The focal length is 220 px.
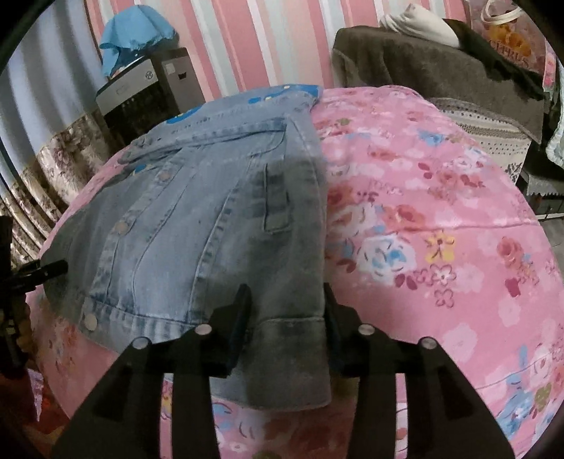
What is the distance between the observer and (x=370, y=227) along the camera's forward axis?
14.6 centimetres

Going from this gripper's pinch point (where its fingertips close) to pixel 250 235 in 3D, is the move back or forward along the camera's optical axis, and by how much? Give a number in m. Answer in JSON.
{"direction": "forward", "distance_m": 0.027}

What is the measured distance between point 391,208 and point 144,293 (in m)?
0.207

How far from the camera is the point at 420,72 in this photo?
0.330m

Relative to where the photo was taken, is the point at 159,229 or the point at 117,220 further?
the point at 117,220

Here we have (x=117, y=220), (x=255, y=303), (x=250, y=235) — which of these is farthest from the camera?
(x=117, y=220)

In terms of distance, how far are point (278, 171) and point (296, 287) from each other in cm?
13.1

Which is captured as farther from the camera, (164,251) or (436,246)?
(164,251)

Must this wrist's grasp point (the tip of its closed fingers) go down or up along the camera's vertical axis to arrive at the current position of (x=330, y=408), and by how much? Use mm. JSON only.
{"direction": "down", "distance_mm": 56}

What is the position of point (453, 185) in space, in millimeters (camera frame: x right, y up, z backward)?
(164, 45, -156)

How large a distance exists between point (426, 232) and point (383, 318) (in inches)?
2.84

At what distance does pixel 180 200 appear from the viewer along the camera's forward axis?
0.215m

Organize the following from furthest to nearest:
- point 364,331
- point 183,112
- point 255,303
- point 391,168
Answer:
point 183,112, point 391,168, point 255,303, point 364,331

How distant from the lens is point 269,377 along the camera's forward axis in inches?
3.35

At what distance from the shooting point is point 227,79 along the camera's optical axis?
0.803m

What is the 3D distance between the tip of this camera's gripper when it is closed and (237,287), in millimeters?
30

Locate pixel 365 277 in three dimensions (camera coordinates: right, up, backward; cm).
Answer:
(5.1, -2.8, -12.5)

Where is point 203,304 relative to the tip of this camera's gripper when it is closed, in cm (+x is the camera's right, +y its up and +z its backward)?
(-5.3, -1.1, -0.2)

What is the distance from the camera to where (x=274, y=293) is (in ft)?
0.367

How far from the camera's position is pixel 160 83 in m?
0.540

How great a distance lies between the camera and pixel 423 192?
0.517ft

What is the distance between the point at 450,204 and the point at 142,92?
91.7cm

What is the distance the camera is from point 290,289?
0.354 ft

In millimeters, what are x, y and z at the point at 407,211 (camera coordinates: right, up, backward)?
(97, 16, -148)

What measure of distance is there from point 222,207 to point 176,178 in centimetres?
12.1

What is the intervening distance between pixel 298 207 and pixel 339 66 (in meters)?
0.928
